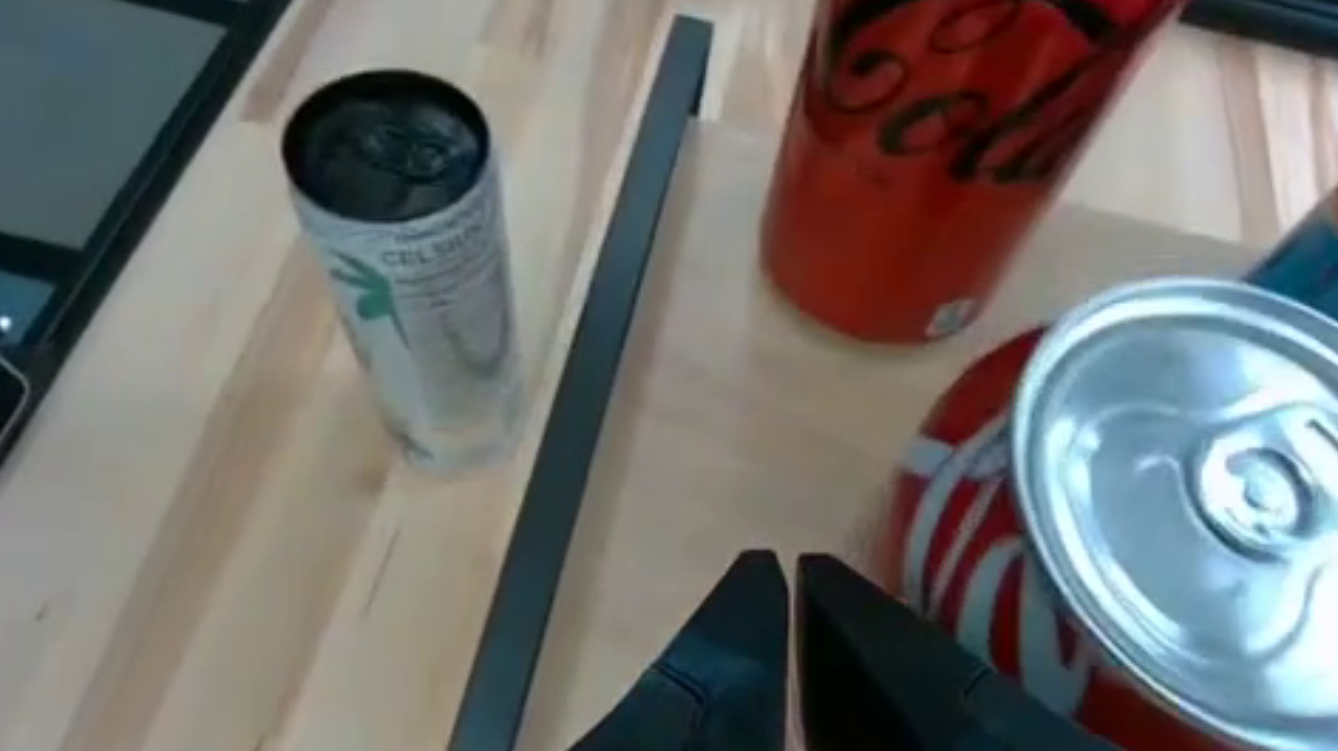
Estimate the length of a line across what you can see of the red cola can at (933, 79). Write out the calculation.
Real size ≈ 6.0 cm
Endpoints: (820, 5), (1069, 169)
Size in the image = √((1069 - 820)² + (169 - 5)²) = 298 px
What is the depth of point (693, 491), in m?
0.221
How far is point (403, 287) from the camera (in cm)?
25.8
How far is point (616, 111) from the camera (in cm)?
47.3
